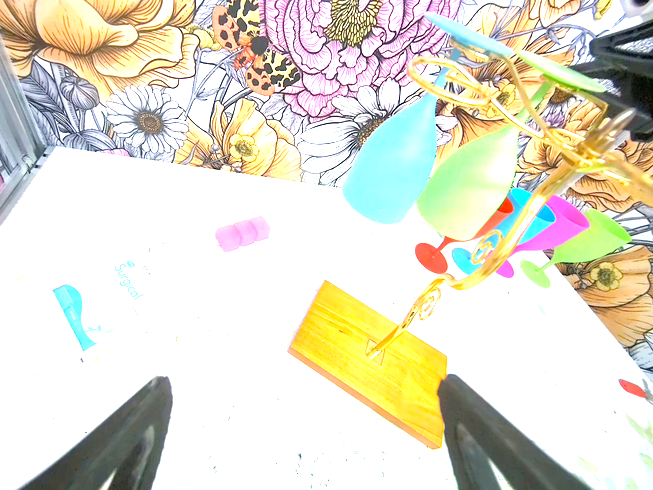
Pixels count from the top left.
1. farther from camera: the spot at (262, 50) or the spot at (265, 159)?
the spot at (265, 159)
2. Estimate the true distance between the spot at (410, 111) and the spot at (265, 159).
37.2 centimeters
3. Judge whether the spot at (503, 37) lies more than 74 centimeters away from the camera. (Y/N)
N
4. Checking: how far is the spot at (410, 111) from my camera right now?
26.3 centimeters
